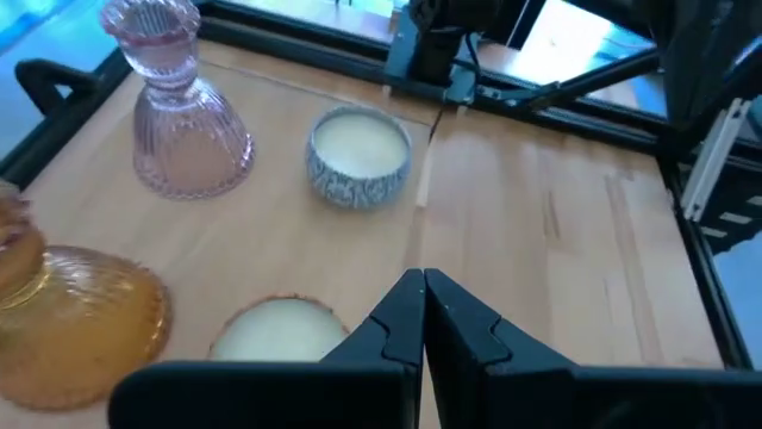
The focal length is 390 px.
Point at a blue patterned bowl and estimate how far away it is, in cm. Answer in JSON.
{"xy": [355, 190], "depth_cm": 21.1}
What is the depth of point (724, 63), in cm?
15.9
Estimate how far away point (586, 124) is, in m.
0.55
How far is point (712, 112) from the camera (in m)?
0.49
